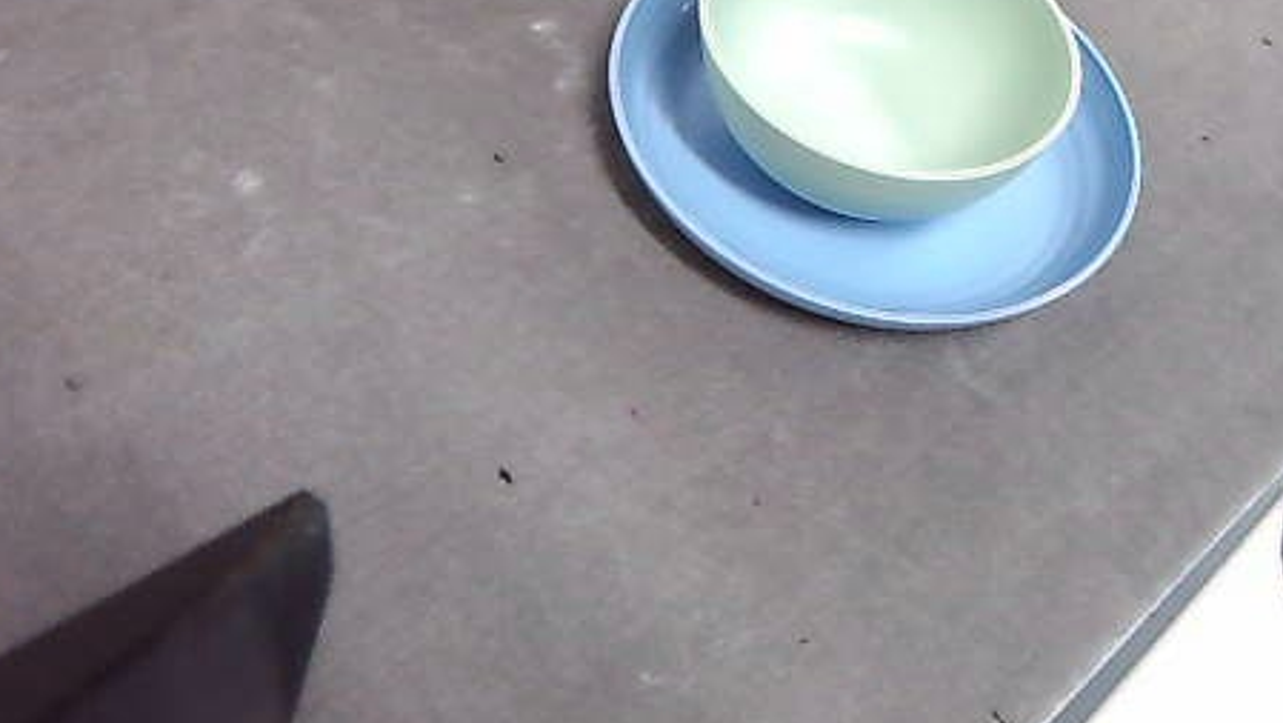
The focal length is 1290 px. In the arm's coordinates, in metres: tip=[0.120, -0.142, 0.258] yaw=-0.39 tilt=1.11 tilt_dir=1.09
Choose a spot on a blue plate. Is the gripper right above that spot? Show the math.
Blue plate: pixel (1010, 252)
Spot straight below the gripper: below the image
Gap right in the image ≈ 0.111 m
Gap up in the image ≈ 0.241 m
Image right, in the arm's axes = (cos(yaw), sin(yaw)) = (cos(-0.39), sin(-0.39)) = (0.925, -0.380)
Image up, in the arm's axes = (-sin(yaw), cos(yaw)) = (0.380, 0.925)
Move = gap right · image right + gap up · image up = 0.111 · (0.925, -0.380) + 0.241 · (0.380, 0.925) = (0.194, 0.181) m
Target = tip + move = (0.120, -0.142) + (0.194, 0.181) = (0.314, 0.039) m
Distance to move = √(0.194² + 0.181²) = 0.265 m
Lined up (within 0.02 m)? 0.265 ≥ 0.02, so no
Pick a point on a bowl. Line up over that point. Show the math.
Bowl: pixel (890, 58)
Spot straight below the gripper: below the image
Gap right in the image ≈ 0.070 m
Gap up in the image ≈ 0.336 m
Image right, in the arm's axes = (cos(yaw), sin(yaw)) = (cos(-0.39), sin(-0.39)) = (0.925, -0.380)
Image up, in the arm's axes = (-sin(yaw), cos(yaw)) = (0.380, 0.925)
Move = gap right · image right + gap up · image up = 0.070 · (0.925, -0.380) + 0.336 · (0.380, 0.925) = (0.192, 0.284) m
Target = tip + move = (0.120, -0.142) + (0.192, 0.284) = (0.312, 0.142) m
Distance to move = √(0.192² + 0.284²) = 0.343 m
Lined up already (within 0.02 m)? 0.343 ≥ 0.02, so no
